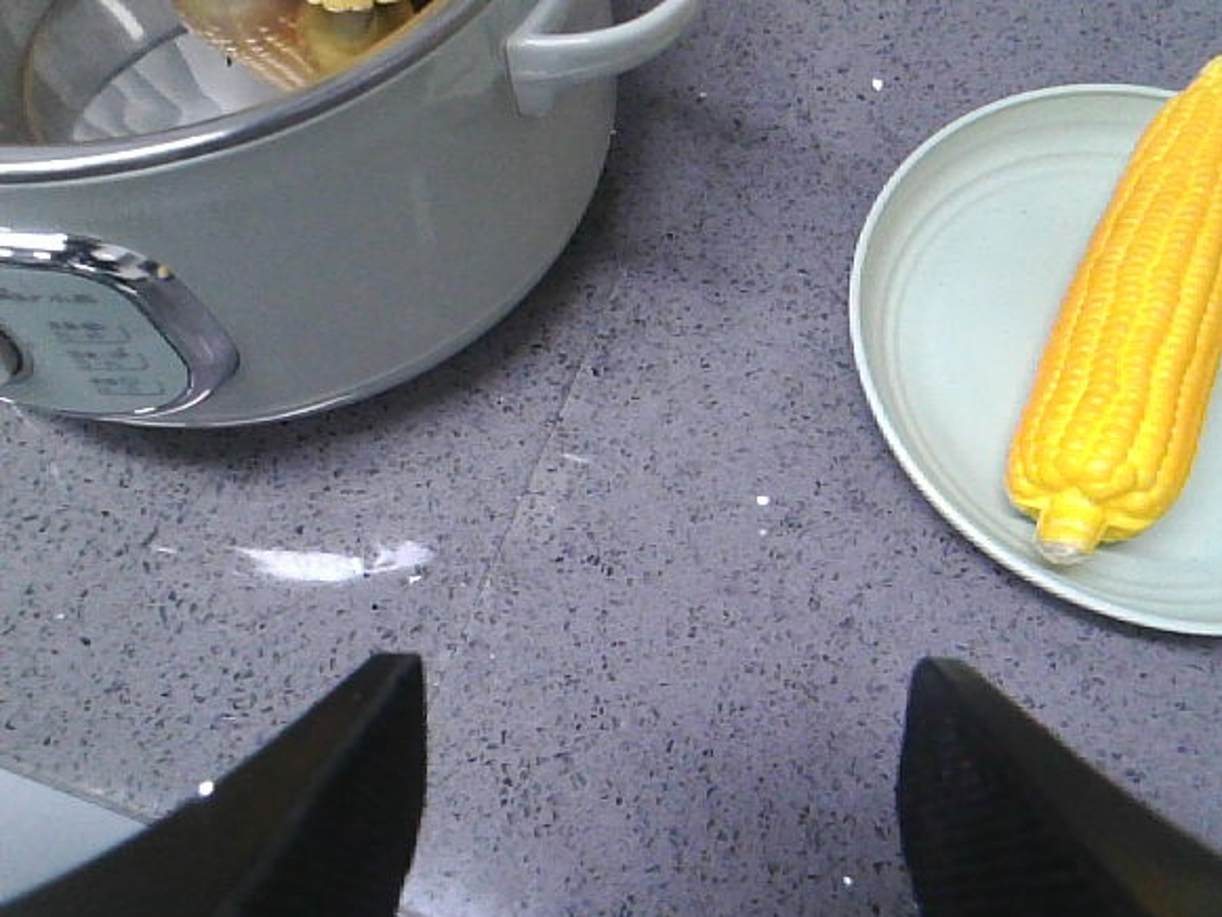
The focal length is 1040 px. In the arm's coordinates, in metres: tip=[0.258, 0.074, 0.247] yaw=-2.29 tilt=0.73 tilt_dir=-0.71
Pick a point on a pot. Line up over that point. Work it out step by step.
Pot: at (232, 251)
Going straight down, the gripper lands at: (662, 815)
Offset right in the picture ≈ -0.101 m
Offset up in the picture ≈ 0.117 m
Picture right, in the arm's axes = (cos(yaw), sin(yaw)) = (cos(-2.29), sin(-2.29)) = (-0.659, -0.752)
Picture up, in the arm's axes = (-sin(yaw), cos(yaw)) = (0.752, -0.659)
Move = offset right × picture right + offset up × picture up = -0.101 × (-0.659, -0.752) + 0.117 × (0.752, -0.659) = (0.155, -0.001) m
New position = tip + move = (0.258, 0.074) + (0.155, -0.001) = (0.413, 0.073) m
Length of the move = √(0.155² + (-0.001)²) = 0.155 m
Lined up before the move (within 0.02 m)? 0.155 ≥ 0.02, so no
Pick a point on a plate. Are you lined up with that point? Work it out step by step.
Plate: at (974, 236)
Going straight down, the gripper lands at: (662, 815)
Offset right in the picture ≈ 0.106 m
Offset up in the picture ≈ 0.194 m
Picture right, in the arm's axes = (cos(yaw), sin(yaw)) = (cos(-2.29), sin(-2.29)) = (-0.659, -0.752)
Picture up, in the arm's axes = (-sin(yaw), cos(yaw)) = (0.752, -0.659)
Move = offset right × picture right + offset up × picture up = 0.106 × (-0.659, -0.752) + 0.194 × (0.752, -0.659) = (0.076, -0.208) m
New position = tip + move = (0.258, 0.074) + (0.076, -0.208) = (0.334, -0.134) m
Length of the move = √(0.076² + (-0.208)²) = 0.221 m
Lined up (within 0.02 m)? 0.221 ≥ 0.02, so no
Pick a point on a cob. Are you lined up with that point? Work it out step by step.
Cob: at (1109, 425)
Going straight down, the gripper lands at: (662, 815)
Offset right in the picture ≈ 0.123 m
Offset up in the picture ≈ 0.104 m
Picture right, in the arm's axes = (cos(yaw), sin(yaw)) = (cos(-2.29), sin(-2.29)) = (-0.659, -0.752)
Picture up, in the arm's axes = (-sin(yaw), cos(yaw)) = (0.752, -0.659)
Move = offset right × picture right + offset up × picture up = 0.123 × (-0.659, -0.752) + 0.104 × (0.752, -0.659) = (-0.003, -0.161) m
New position = tip + move = (0.258, 0.074) + (-0.003, -0.161) = (0.255, -0.087) m
Length of the move = √((-0.003)² + (-0.161)²) = 0.161 m
Lined up (within 0.02 m)? 0.161 ≥ 0.02, so no
